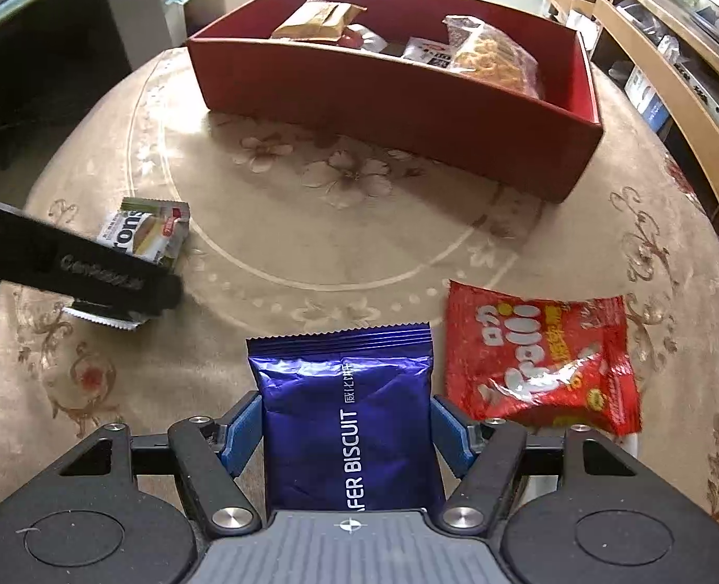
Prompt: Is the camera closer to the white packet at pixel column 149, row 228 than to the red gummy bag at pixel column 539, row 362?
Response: no

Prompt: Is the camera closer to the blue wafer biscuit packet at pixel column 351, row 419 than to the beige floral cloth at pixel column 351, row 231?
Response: yes

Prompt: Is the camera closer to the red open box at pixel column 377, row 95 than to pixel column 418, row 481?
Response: no

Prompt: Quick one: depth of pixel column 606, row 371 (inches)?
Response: 6.1 inches or so.

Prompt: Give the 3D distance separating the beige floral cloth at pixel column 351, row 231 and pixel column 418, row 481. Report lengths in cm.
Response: The distance is about 14.0 centimeters.

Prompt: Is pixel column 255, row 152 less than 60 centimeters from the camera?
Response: yes

